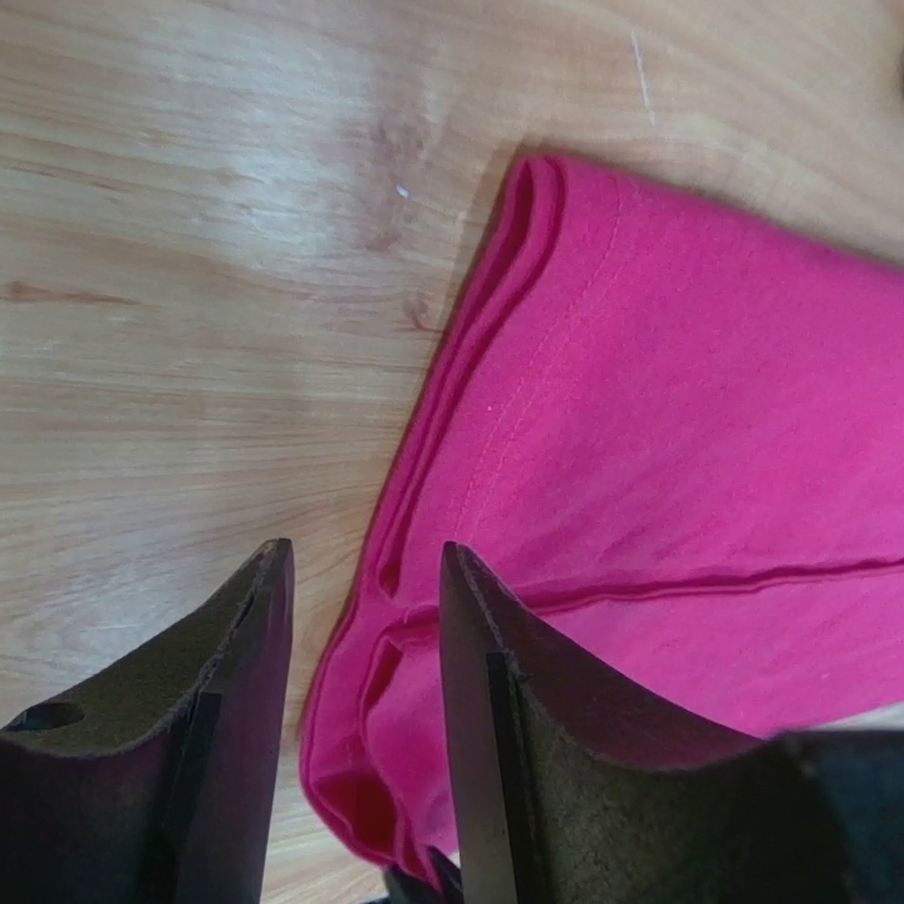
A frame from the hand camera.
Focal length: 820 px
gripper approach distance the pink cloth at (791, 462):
9 centimeters
